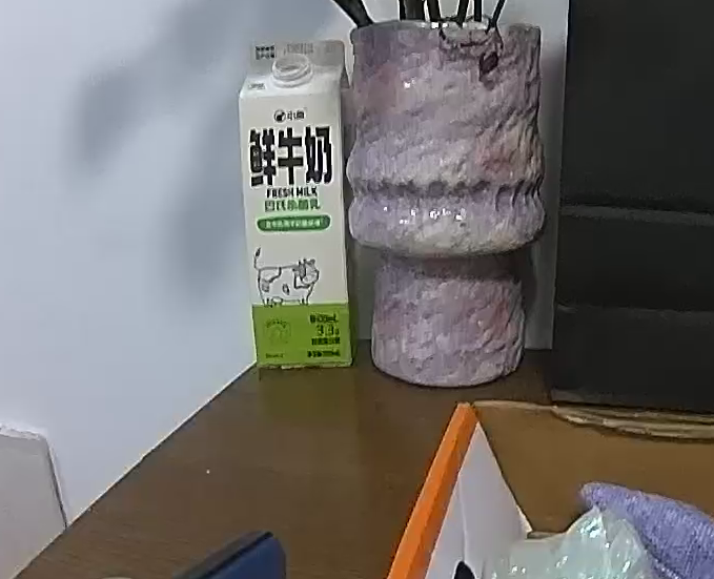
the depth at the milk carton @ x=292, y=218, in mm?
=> Around 558 millimeters.
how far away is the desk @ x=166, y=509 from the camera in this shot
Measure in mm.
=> Around 404 millimeters.
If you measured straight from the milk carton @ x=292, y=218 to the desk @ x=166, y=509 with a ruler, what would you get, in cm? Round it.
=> ~23 centimeters
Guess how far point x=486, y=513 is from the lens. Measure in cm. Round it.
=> That's 30 centimeters.
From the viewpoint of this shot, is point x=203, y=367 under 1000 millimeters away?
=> yes
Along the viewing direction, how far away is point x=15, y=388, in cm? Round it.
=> Its depth is about 86 centimeters.
